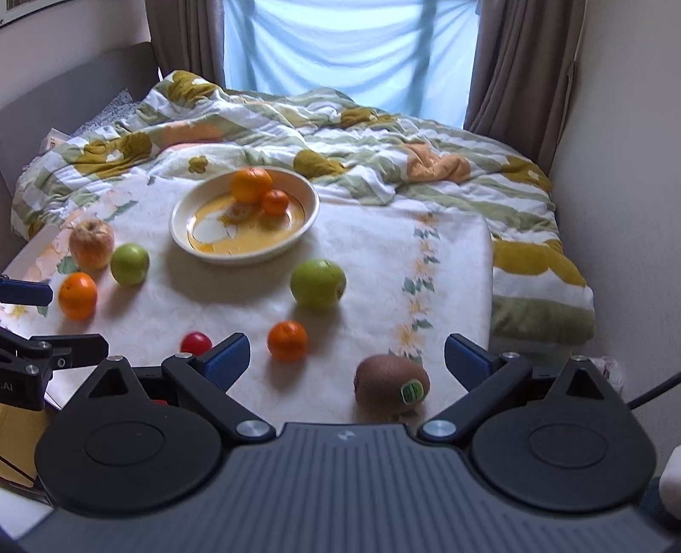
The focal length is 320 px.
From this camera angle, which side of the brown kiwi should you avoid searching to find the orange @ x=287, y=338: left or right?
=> right
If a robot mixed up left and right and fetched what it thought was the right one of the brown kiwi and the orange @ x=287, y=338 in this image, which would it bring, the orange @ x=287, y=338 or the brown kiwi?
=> the orange
